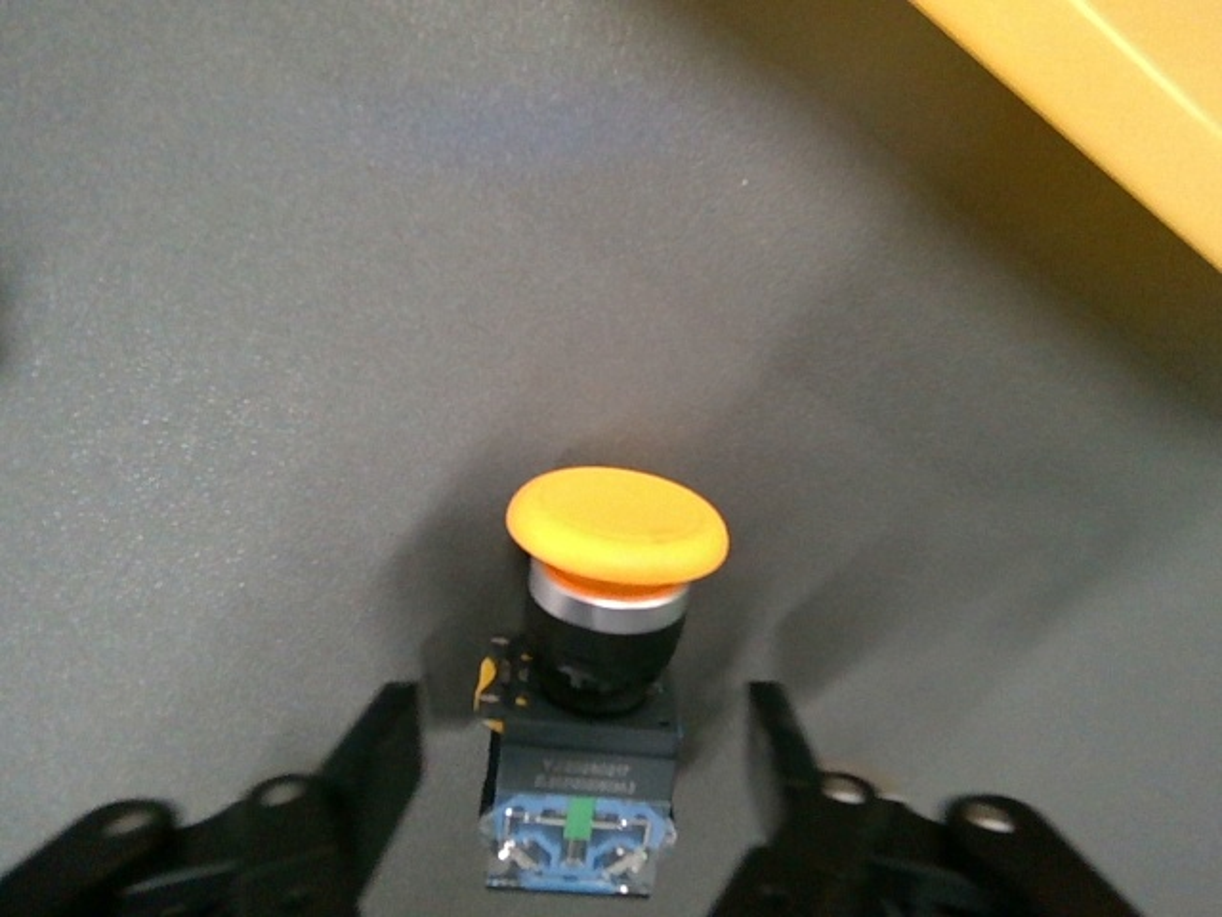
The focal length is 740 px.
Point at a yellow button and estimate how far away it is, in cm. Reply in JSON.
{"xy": [625, 526], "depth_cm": 12.3}
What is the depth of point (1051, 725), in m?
0.173
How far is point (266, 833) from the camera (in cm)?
10.2
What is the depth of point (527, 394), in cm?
14.0
